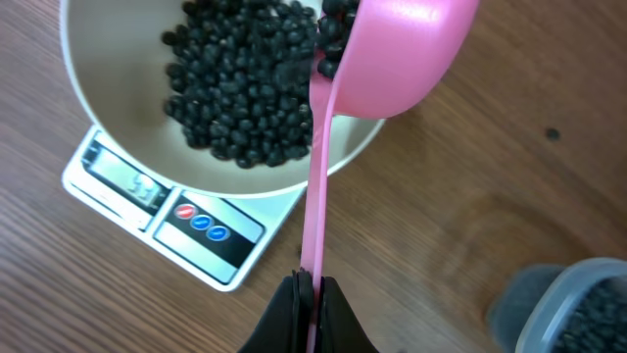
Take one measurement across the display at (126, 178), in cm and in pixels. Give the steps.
Physical size ~ 5.1 cm
Endpoints: (96, 158), (155, 197)
Size in the image = sqrt((155 - 96)**2 + (197 - 158)**2) = 71 px
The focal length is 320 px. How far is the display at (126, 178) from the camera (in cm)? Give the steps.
Distance from the camera = focal length * physical size / size in the image = 320 * 5.1 / 71 = 23.0 cm
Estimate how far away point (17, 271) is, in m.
0.242
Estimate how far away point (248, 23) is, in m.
0.207
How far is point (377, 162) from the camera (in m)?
0.264
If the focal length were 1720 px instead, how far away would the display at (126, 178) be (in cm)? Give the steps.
Distance from the camera = focal length * physical size / size in the image = 1720 * 5.1 / 71 = 123.5 cm
